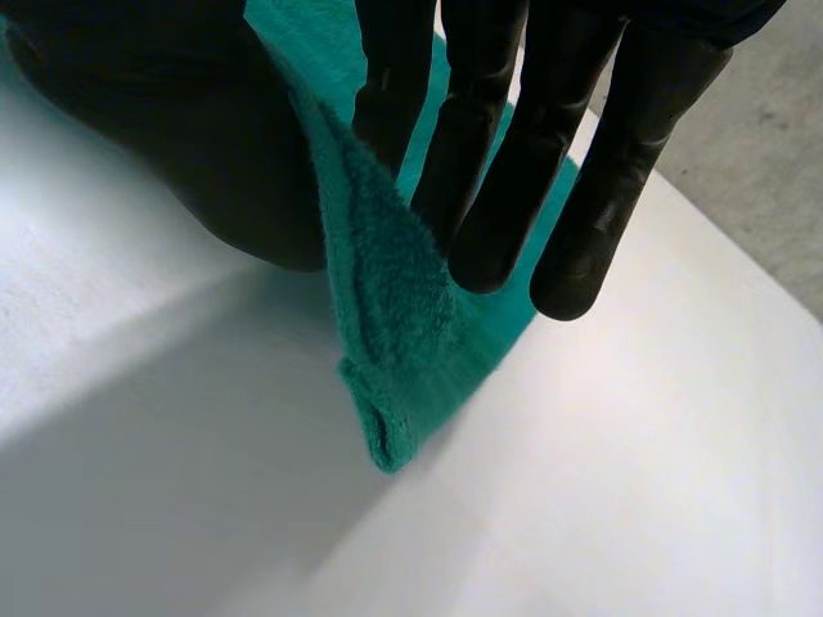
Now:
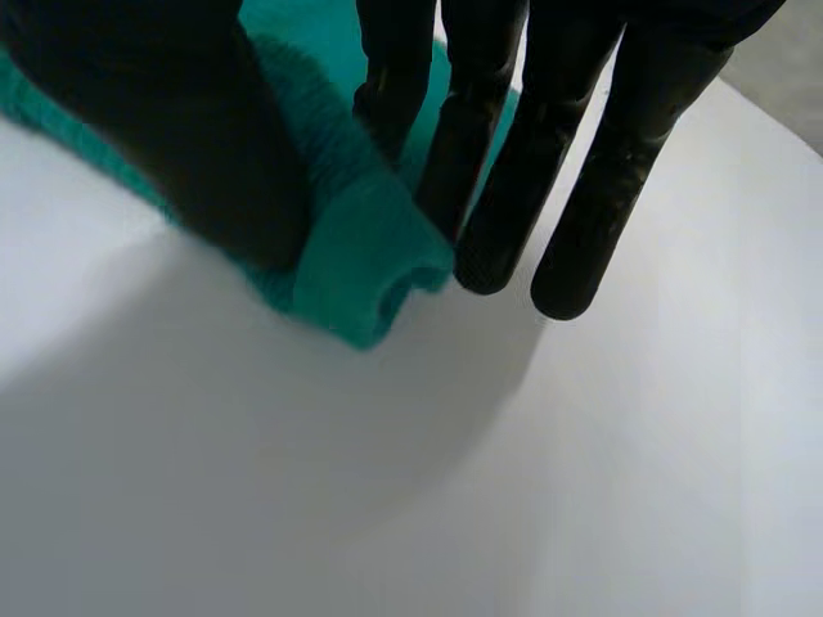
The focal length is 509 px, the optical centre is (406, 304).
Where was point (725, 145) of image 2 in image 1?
[750, 336]
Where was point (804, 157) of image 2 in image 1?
[817, 339]
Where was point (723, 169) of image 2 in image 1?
[748, 365]
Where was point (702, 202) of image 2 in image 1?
[732, 412]
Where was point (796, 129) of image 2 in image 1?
[810, 306]
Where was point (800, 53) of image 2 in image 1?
[817, 242]
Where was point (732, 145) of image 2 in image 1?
[755, 335]
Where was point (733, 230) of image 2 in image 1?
[759, 444]
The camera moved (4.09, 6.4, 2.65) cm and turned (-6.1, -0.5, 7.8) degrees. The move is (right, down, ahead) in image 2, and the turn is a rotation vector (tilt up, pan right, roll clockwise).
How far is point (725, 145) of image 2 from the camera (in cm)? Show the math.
In image 1: (750, 336)
Lens distortion: small
Corrected for the turn = (750, 336) rotated by (6.1, 0.5, -7.8) degrees = (755, 234)
Shift in y = 234 - 145 = 89 px
Pixels from centre = 234 - 304 = -70 px
Depth = (focal length * move down - pixels from centre * move ahead) / shift = (509 * 6.4 - (-70) * 2.65) / 89 = (3257.6 - (-185.5)) / 89 = 3443.1 / 89 = 38.7 cm
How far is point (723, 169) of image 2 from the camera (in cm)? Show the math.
In image 1: (748, 365)
Lens distortion: small
Corrected for the turn = (748, 365) rotated by (6.1, 0.5, -7.8) degrees = (755, 264)
Shift in y = 264 - 169 = 95 px
Pixels from centre = 264 - 304 = -40 px
Depth = (focal length * move down - pixels from centre * move ahead) / shift = (509 * 6.4 - (-40) * 2.65) / 95 = (3257.6 - (-106)) / 95 = 3363.6 / 95 = 35.4 cm
